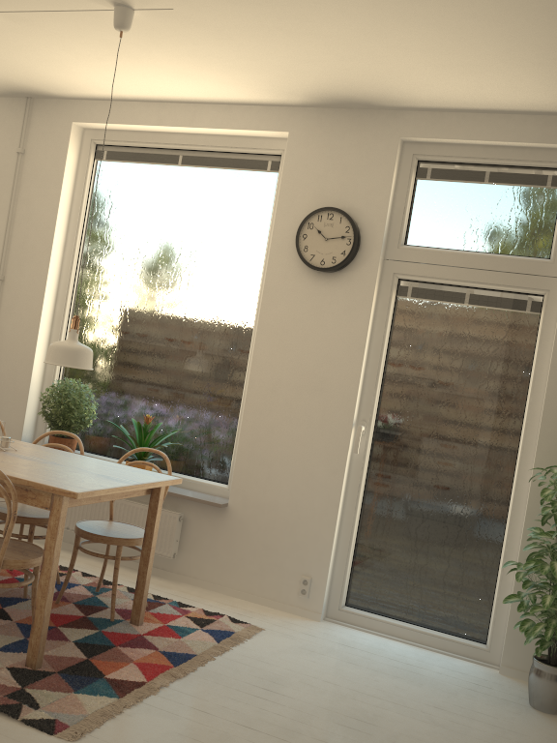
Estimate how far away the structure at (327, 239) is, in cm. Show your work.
Edge pixels: (295, 239), (359, 239)
Actual size ≈ 36.8 cm
Apparent size = 359 − 295 = 64 px
Focal length ≈ 860 px
Distance from the camera = focal length × actual size / apparent size = 860 × 36.8 / 64 = 494.5 cm
